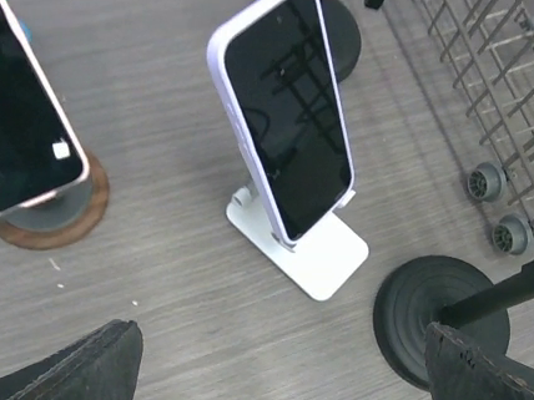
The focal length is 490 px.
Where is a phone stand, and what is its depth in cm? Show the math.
Position in the image: (58, 223)
Endpoints: (15, 245), (106, 179)
Span in the image = sqrt((106 - 15)^2 + (245 - 179)^2) = 112 px
Real span ≈ 8.3 cm
Depth = focal length * real span / span in the image = 490 * 8.3 / 112 = 36.3 cm
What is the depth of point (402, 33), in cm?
48.6
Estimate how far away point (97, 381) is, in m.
0.11
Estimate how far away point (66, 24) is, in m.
0.43
